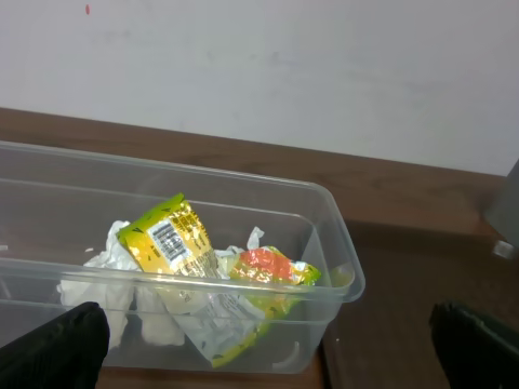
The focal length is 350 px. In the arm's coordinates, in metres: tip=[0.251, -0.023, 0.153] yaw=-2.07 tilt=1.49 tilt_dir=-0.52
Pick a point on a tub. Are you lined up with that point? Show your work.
Tub: pixel (7, 231)
Going straight down, the gripper lands: below the image
Offset right in the image ≈ -0.208 m
Offset up in the image ≈ 0.186 m
Image right, in the arm's axes = (cos(yaw), sin(yaw)) = (cos(-2.07), sin(-2.07)) = (-0.479, -0.878)
Image up, in the arm's axes = (-sin(yaw), cos(yaw)) = (0.878, -0.479)
Move = offset right × image right + offset up × image up = -0.208 × (-0.479, -0.878) + 0.186 × (0.878, -0.479) = (0.263, 0.094) m
Goal = tip + move = (0.251, -0.023) + (0.263, 0.094) = (0.514, 0.071) m
Distance to move = √(0.263² + 0.094²) = 0.279 m
Lined up (within 0.02 m)? 0.279 ≥ 0.02, so no
